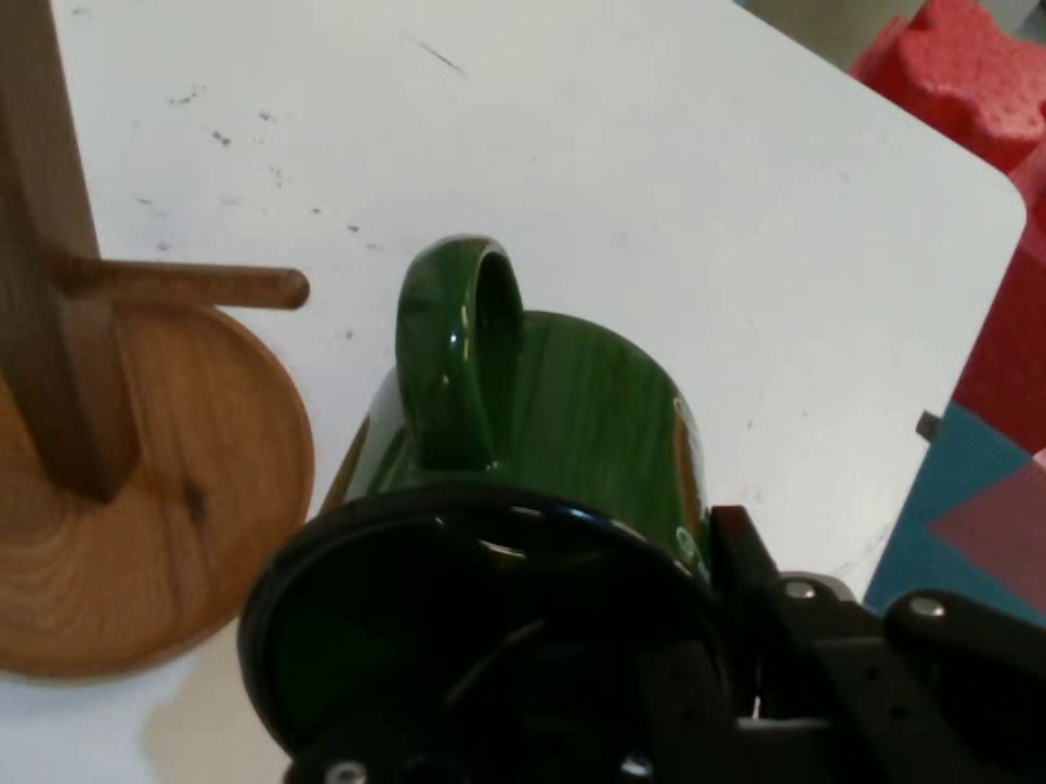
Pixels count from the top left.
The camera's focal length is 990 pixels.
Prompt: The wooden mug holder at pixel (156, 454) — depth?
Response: 355 mm

